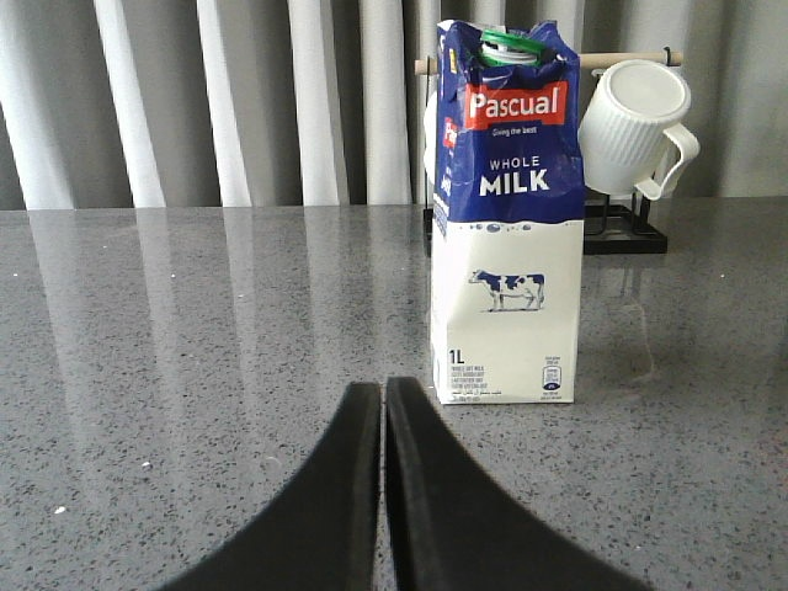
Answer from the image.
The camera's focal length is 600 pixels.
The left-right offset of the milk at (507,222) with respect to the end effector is 5.8cm to the right.
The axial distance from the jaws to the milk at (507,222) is 18.4cm.
